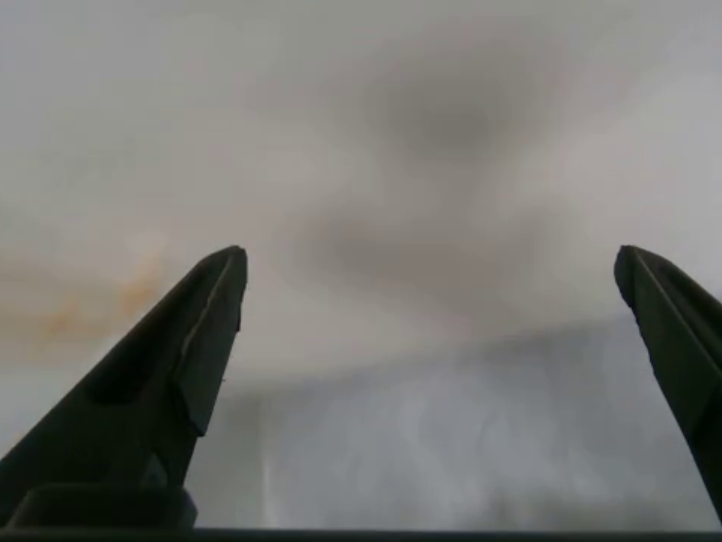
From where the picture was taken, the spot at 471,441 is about 71 centimeters away.
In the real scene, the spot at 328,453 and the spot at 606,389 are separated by 47 centimeters, point to point.
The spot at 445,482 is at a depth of 72 centimeters.
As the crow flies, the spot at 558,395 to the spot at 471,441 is 15 centimeters.
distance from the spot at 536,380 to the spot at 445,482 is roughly 21 centimeters
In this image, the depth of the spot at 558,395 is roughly 65 centimeters.
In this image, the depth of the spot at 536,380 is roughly 67 centimeters.
